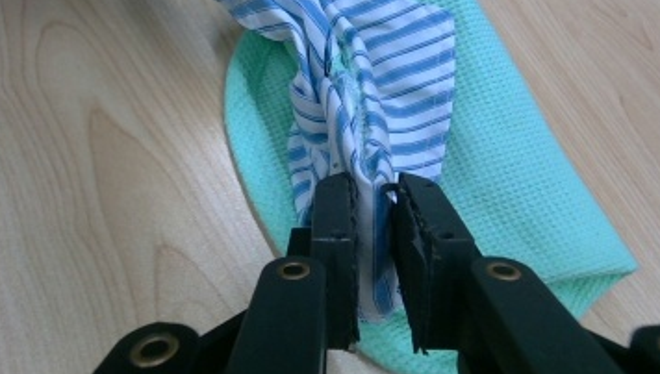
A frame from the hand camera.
Query: depth of the surface at x=599, y=319
Give it in cm. Reply in plain English.
Result: Maybe 15.4 cm.
Query: How far back is the surface at x=510, y=32 relative to the surface at x=143, y=178, as seen by the camera in cm? Reply in plain English.
Result: About 6.7 cm.
Query: Does the surface at x=536, y=256 or the surface at x=384, y=293 sit farther from the camera? Reply in plain English.
Result: The surface at x=536, y=256, I'd say.
Query: Check which of the surface at x=0, y=4 and the surface at x=386, y=323 is farther from the camera. Reply in plain English.
Result: The surface at x=0, y=4 sits farther back.
Query: need distance the surface at x=386, y=323 to the surface at x=0, y=4
Give it in cm. Reply in plain English.
Result: It comes to 18.3 cm.
Query: Give an estimate of the distance between the surface at x=599, y=319 and the surface at x=143, y=178. Give it in cm. Reply in plain English.
Result: approx 17.7 cm
